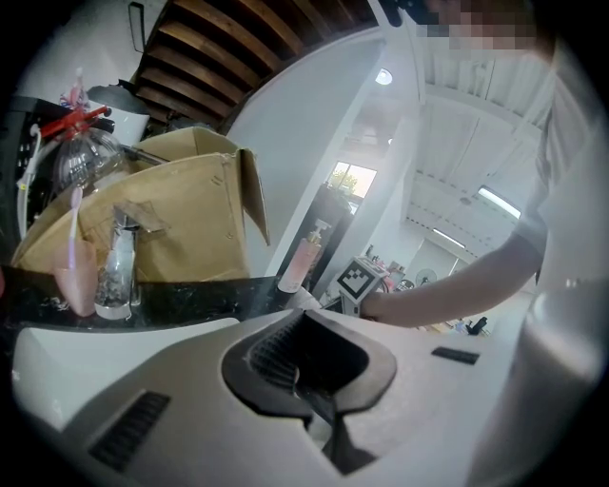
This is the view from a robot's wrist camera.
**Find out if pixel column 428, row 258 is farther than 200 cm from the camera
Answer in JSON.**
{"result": true}

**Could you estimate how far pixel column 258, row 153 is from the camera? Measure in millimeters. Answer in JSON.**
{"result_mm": 1050}

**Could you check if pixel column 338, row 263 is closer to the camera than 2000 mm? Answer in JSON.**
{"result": true}

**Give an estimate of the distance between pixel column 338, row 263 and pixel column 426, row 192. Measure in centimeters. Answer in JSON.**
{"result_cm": 336.5}

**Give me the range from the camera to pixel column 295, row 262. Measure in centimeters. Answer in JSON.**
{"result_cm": 43.9}

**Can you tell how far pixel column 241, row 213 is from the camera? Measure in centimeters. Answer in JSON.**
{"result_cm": 28.4}

